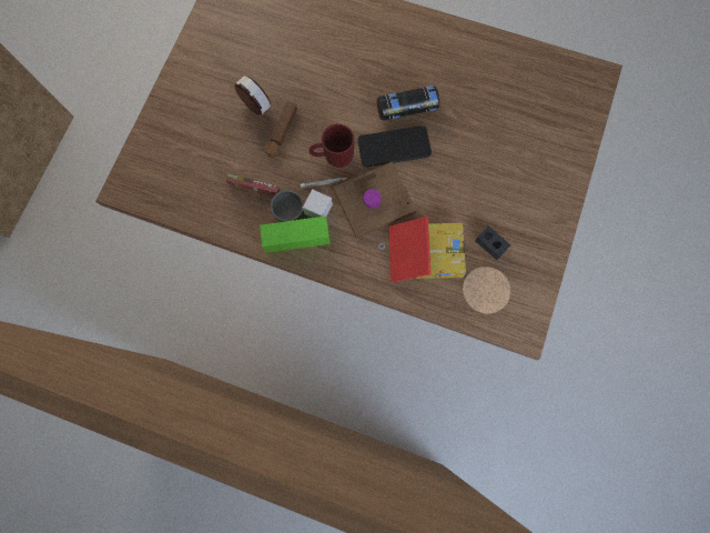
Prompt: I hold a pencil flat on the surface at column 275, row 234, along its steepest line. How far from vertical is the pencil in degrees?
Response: 90 deg

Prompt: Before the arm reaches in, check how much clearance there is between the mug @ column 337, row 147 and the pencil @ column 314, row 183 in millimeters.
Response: 26 millimetres

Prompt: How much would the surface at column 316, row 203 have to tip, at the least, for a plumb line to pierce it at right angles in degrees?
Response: 0 deg

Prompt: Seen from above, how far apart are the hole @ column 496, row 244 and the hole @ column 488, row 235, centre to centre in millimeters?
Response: 26 millimetres

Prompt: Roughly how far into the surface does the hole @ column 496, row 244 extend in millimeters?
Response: 14 millimetres

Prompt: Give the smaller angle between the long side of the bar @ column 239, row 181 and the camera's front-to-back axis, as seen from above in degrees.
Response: 71 deg

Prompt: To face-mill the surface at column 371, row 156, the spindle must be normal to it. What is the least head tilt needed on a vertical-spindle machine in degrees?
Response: 0 deg

